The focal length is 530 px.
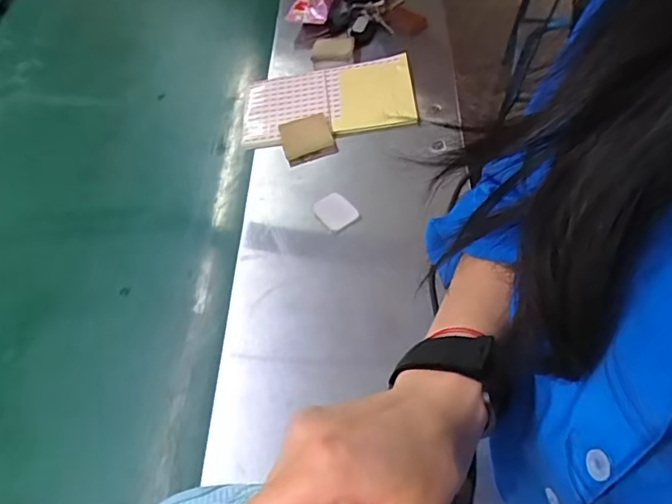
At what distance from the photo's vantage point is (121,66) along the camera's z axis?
85.4 cm

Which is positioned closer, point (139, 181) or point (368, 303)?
point (368, 303)

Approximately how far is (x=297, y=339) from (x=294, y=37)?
1.504 feet

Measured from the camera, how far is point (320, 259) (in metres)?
0.528

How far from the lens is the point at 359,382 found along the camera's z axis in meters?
0.460

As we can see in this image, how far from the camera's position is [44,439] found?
49.7 cm

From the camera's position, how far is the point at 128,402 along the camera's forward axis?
0.501 metres

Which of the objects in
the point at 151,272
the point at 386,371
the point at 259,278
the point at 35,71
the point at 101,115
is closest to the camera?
the point at 386,371

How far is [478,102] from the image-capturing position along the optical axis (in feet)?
5.273

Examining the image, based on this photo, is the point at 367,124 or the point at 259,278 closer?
the point at 259,278

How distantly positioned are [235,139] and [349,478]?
1.801ft

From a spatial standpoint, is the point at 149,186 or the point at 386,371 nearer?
the point at 386,371

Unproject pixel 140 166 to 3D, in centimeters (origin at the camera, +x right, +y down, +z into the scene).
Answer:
(-25.0, -11.0, 70.0)

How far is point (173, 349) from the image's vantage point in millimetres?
527

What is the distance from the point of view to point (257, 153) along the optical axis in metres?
0.624

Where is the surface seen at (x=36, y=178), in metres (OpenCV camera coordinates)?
(-0.370, -0.092, 0.682)

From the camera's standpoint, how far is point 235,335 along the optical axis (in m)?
0.501

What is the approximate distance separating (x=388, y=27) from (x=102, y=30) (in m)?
0.719

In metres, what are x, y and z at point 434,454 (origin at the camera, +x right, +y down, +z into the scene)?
(0.043, 0.089, 0.233)

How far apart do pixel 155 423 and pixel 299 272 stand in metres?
0.187

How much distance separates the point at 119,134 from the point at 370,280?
44.5 cm

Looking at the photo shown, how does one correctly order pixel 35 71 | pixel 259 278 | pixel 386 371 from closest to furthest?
1. pixel 386 371
2. pixel 259 278
3. pixel 35 71

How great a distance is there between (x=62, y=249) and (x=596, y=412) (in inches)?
22.21
